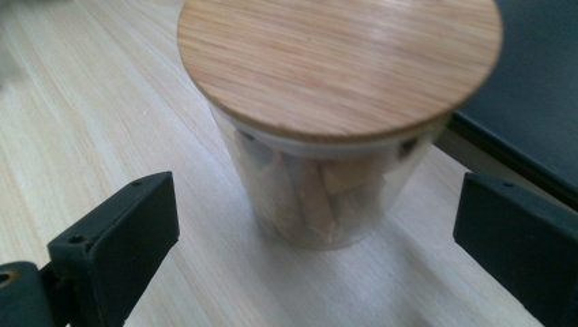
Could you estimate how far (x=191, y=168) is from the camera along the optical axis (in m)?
0.144

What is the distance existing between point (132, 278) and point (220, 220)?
63 millimetres

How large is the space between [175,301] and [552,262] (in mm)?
117

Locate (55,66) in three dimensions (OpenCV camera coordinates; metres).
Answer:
(-0.150, -0.063, 0.189)

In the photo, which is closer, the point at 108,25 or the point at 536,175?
the point at 536,175

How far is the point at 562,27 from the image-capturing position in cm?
16.5

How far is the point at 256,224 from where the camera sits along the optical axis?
128 mm

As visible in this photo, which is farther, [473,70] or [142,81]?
[142,81]

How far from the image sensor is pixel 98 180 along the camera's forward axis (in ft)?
0.472

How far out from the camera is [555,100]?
0.140 m

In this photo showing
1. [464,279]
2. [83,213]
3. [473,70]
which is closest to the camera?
[473,70]

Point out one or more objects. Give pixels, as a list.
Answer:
- glass jar [327, 184]

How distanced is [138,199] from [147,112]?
0.365 feet

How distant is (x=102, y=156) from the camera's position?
0.496 ft

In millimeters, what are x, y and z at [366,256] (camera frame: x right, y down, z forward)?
(31, 38, 119)

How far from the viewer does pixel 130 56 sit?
0.189 metres

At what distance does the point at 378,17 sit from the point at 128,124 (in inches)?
5.73

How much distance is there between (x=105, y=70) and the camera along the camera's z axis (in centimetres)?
18.4
